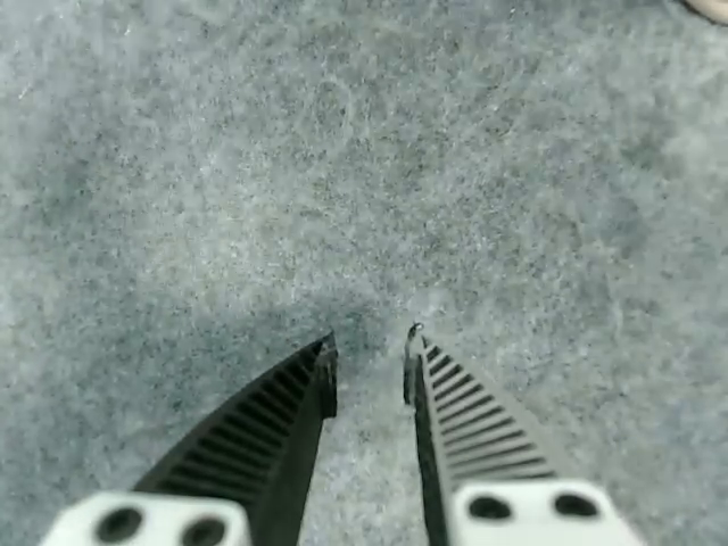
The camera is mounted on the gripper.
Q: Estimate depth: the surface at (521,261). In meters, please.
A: About 0.136 meters from the camera.
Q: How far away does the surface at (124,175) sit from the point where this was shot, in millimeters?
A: Around 160 millimeters.
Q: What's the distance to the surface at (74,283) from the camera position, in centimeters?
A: It's 16.6 centimeters away.
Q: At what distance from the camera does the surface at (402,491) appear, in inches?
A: I'd say 5.7 inches.
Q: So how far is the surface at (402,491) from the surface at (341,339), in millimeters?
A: That's roughly 46 millimeters.
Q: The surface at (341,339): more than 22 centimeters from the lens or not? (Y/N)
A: N
